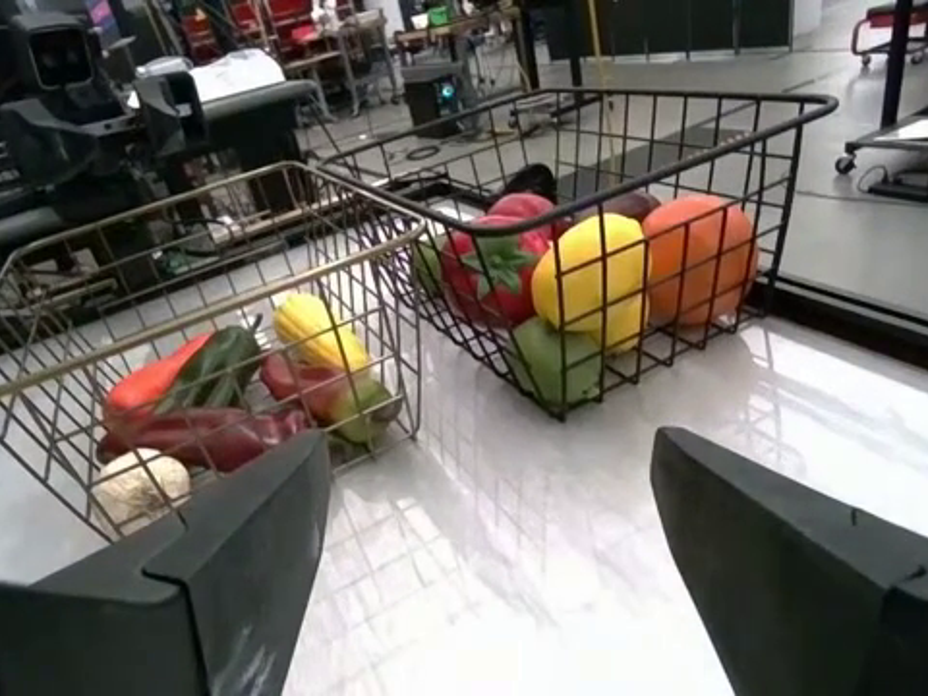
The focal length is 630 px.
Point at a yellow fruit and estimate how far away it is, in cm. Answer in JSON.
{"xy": [577, 267], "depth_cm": 30.0}
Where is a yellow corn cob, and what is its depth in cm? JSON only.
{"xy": [302, 319], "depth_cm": 44.5}
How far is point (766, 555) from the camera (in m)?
0.07
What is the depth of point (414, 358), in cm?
45.0
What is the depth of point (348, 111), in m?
4.77
